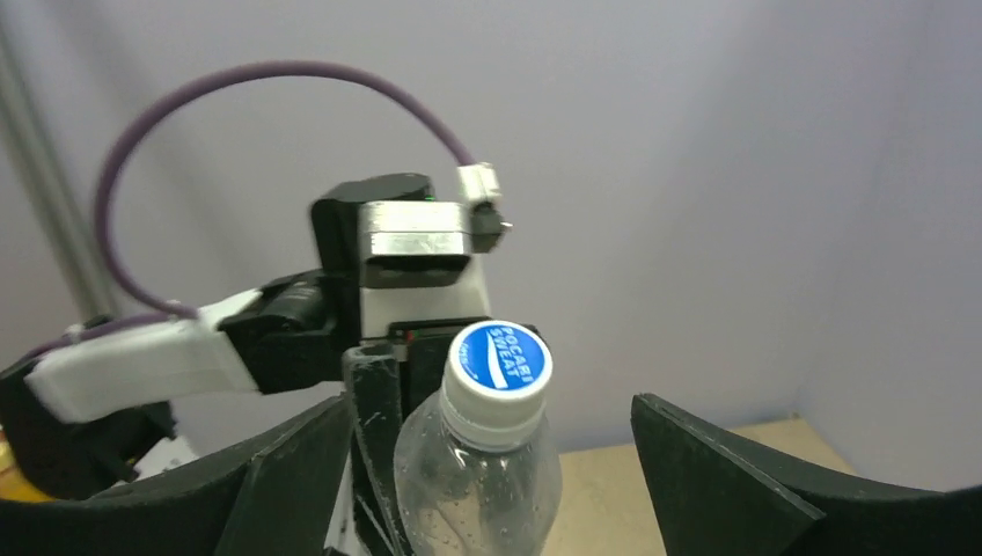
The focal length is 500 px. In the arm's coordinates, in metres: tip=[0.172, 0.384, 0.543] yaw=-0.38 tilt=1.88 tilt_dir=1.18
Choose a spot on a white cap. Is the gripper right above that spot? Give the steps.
White cap: pixel (499, 358)
Going straight down, the gripper lands at: (492, 407)
Offset right in the image ≈ 0.003 m
Offset up in the image ≈ -0.001 m
Image right, in the arm's axes = (cos(yaw), sin(yaw)) = (cos(-0.38), sin(-0.38)) = (0.929, -0.371)
Image up, in the arm's axes = (-sin(yaw), cos(yaw)) = (0.371, 0.929)
Move = offset right × image right + offset up × image up = 0.003 × (0.929, -0.371) + (-0.001) × (0.371, 0.929) = (0.002, -0.002) m
Target = tip + move = (0.172, 0.384) + (0.002, -0.002) = (0.174, 0.382) m
Distance to move = √(0.002² + (-0.002)²) = 0.003 m
Lined up (within 0.02 m)? 0.003 < 0.02, so yes
